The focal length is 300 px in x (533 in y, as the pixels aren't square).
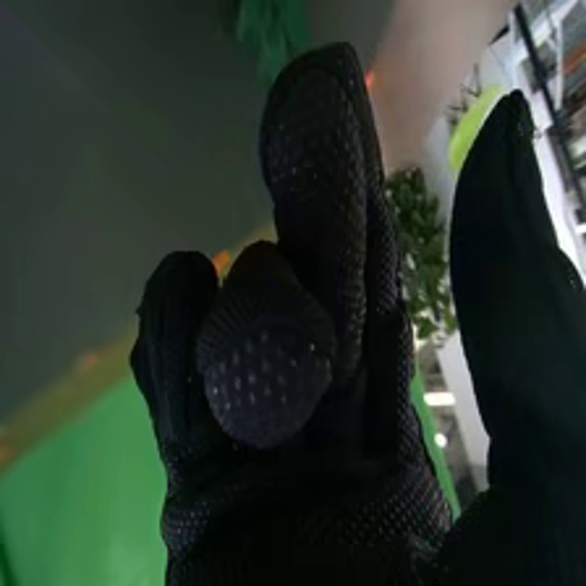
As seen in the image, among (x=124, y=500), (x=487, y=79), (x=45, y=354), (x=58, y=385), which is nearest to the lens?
(x=45, y=354)

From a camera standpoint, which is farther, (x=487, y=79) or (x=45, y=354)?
(x=487, y=79)

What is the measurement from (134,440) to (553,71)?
3123 millimetres

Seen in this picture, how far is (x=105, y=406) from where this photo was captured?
1.18 m

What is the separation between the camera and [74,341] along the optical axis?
0.928 feet

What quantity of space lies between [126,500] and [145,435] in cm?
15.2

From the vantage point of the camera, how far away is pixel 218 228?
11.99 inches

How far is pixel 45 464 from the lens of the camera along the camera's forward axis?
113.0cm

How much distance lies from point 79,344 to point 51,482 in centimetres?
116.8

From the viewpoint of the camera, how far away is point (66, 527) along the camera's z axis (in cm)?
111.5

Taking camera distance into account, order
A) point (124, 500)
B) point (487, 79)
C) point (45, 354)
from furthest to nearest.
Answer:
point (487, 79)
point (124, 500)
point (45, 354)

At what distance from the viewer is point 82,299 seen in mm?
249

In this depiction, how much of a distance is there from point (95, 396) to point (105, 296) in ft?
0.64

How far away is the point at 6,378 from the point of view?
0.26 m

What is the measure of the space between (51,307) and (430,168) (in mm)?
3054

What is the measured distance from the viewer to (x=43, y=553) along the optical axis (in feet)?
3.59

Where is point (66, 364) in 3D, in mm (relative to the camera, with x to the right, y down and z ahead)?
(-237, 43, 303)

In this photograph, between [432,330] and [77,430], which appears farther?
[432,330]

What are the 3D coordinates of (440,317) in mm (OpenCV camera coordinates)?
(1370, 142, 2785)

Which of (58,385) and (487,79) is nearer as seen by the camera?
(58,385)

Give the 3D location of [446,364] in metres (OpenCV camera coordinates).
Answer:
(1.502, 0.415, 2.945)

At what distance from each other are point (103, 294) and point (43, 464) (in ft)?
4.06

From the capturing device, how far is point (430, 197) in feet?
9.39
